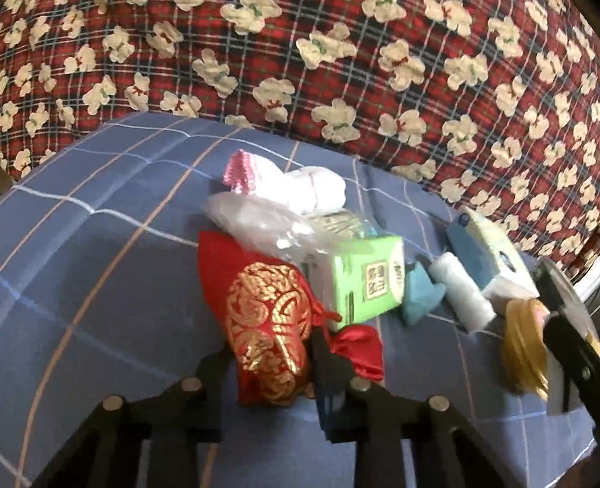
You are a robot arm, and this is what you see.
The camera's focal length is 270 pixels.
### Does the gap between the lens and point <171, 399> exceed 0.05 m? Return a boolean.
True

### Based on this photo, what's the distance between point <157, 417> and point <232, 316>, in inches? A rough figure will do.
Approx. 2 in.

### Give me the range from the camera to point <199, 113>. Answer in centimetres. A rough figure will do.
Approx. 37 cm.

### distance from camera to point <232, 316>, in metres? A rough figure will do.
Approx. 0.10 m.

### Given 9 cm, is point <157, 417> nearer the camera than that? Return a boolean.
True

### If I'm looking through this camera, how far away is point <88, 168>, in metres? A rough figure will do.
Approx. 0.20 m.

